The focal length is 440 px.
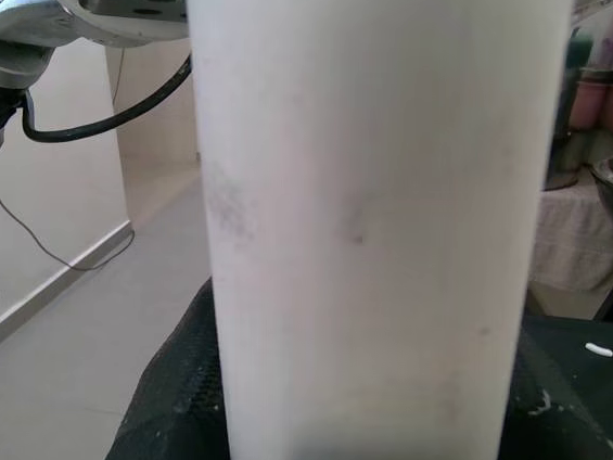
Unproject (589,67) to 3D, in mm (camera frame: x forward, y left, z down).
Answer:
(836, -534, -306)

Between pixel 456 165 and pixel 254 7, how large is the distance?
0.088 ft

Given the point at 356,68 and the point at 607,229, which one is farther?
the point at 607,229

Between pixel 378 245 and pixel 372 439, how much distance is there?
2.8 cm

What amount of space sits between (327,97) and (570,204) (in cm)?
96.0

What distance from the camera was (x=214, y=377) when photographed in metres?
0.063

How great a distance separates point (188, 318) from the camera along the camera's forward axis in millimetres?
73

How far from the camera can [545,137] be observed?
0.167 ft

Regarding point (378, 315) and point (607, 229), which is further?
point (607, 229)

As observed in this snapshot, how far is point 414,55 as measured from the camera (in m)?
0.043

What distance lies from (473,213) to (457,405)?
27mm

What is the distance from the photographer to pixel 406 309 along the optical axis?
5.3 cm

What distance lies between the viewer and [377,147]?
4.6 centimetres

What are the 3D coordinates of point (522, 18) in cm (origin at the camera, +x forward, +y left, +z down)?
(4.4, -2.1, -2.1)

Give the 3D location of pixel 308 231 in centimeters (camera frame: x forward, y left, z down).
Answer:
(5.1, 0.0, 0.0)

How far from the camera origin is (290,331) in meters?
0.056

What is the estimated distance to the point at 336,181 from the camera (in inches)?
1.90

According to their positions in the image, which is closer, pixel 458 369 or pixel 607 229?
pixel 458 369

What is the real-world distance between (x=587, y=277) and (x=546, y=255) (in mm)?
90

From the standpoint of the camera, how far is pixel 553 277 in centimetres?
90.7
